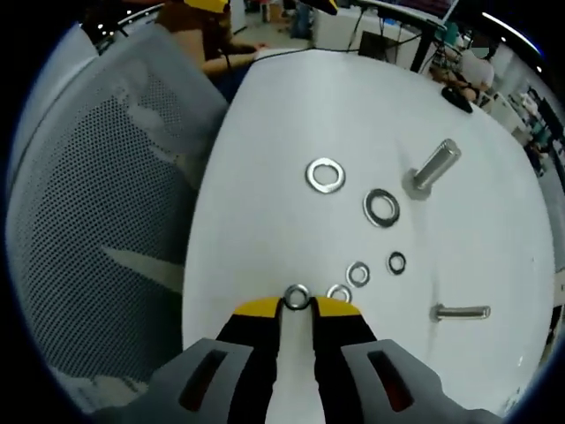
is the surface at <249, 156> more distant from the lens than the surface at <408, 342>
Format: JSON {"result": true}
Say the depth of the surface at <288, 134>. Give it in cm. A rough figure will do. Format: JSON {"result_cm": 18}
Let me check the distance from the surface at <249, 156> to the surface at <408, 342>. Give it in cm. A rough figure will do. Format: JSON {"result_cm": 22}
